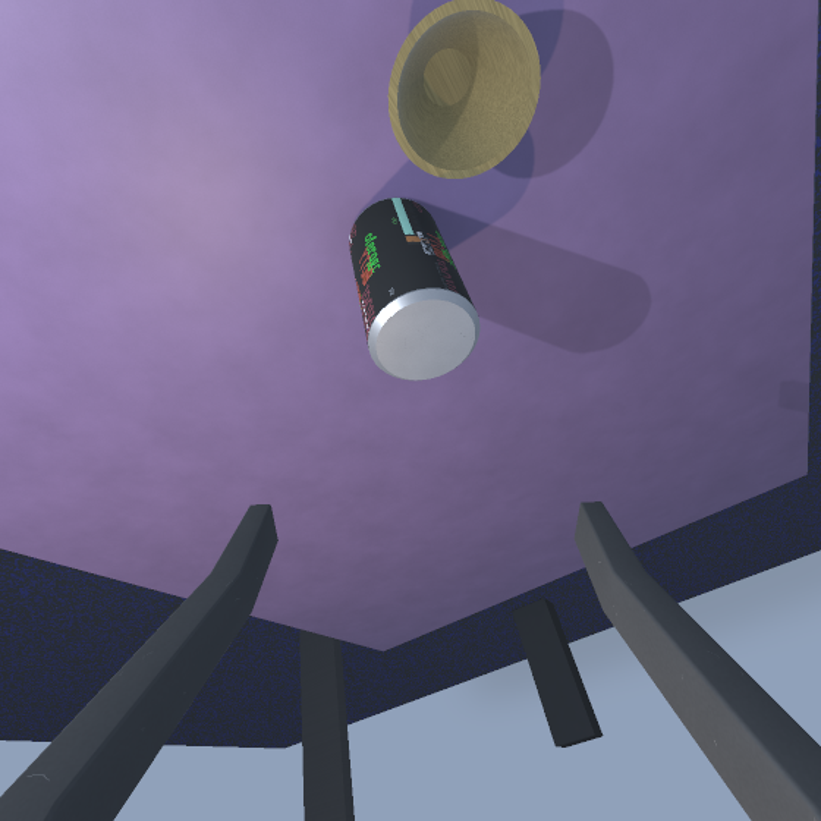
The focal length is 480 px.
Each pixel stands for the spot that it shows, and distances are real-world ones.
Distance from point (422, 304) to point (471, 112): 13.3 cm
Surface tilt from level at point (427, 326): 0 degrees
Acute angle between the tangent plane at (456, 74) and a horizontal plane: 0 degrees
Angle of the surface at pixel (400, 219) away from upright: 0 degrees
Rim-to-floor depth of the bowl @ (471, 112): 4.2 cm
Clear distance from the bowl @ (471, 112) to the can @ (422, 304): 3.2 cm
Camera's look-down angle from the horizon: 42 degrees
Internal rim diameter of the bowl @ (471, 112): 7.4 cm
